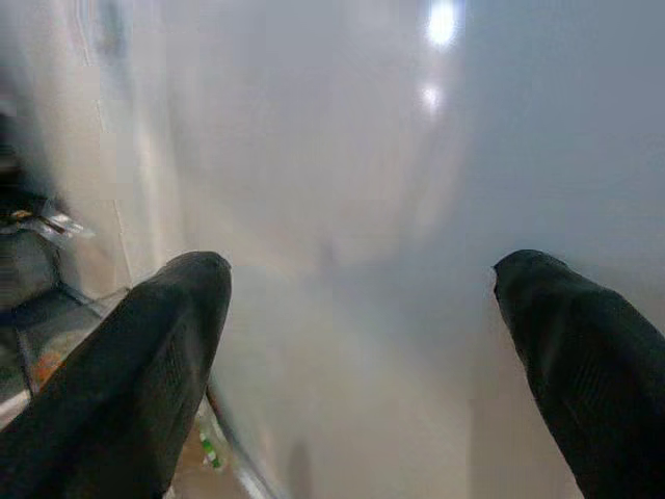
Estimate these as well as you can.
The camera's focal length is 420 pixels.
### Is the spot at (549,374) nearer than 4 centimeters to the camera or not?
no

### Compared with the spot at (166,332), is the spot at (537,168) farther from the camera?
yes

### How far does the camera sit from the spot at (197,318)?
7.6 centimeters

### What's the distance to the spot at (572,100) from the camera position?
9.5 centimeters

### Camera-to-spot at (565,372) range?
7.4 centimeters

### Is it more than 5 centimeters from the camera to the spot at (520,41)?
yes

